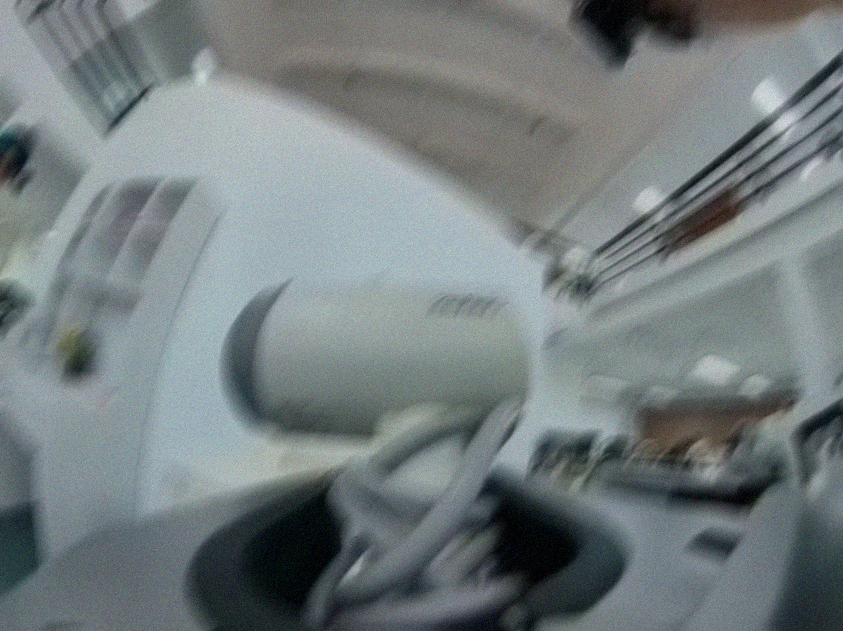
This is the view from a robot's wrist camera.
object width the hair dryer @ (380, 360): 0.06 meters
